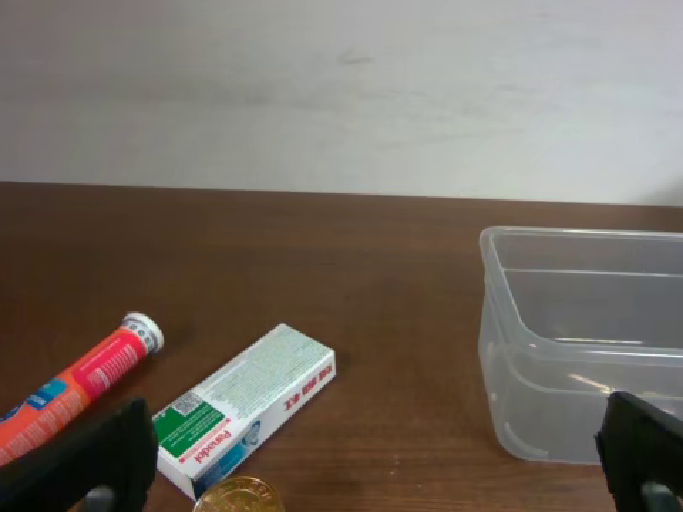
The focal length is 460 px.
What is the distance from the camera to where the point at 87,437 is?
0.079m

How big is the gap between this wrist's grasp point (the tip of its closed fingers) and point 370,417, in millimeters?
226

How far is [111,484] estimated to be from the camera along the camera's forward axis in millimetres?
85

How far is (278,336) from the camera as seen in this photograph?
1.118 feet

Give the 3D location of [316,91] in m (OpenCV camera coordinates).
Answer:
(-0.030, -0.204, 0.578)

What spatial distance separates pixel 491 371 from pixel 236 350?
0.639ft

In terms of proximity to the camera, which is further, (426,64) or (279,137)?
(279,137)

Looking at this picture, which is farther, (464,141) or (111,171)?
(111,171)

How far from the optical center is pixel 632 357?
0.213 meters

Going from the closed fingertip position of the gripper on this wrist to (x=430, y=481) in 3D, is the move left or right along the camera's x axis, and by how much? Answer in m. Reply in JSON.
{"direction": "right", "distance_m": 0.044}

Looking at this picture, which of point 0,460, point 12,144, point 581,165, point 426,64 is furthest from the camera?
point 12,144

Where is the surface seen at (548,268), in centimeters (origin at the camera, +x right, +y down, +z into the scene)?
(15.4, 0.9, 33.1)

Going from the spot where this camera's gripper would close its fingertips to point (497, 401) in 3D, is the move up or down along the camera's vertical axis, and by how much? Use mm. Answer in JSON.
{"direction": "down", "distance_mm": 57}

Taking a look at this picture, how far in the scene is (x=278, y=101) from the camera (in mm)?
589

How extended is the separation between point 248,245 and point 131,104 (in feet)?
0.860

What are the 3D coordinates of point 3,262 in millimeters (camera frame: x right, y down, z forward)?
(-339, 7, 495)

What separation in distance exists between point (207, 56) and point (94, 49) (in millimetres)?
136

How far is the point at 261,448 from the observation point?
290 millimetres

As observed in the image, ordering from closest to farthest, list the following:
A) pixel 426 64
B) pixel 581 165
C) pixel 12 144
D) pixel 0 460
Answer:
pixel 0 460
pixel 426 64
pixel 581 165
pixel 12 144

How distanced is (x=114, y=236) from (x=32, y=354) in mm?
193

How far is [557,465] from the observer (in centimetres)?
26.9

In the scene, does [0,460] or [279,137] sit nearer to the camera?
[0,460]

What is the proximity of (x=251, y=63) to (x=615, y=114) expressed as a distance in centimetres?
45.6

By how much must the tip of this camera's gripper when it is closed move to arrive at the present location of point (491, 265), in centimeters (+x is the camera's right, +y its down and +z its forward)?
(8.7, -2.8, 19.0)

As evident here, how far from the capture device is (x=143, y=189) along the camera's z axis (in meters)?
0.659

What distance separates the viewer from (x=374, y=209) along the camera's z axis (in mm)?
591

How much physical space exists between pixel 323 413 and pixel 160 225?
35.0 centimetres
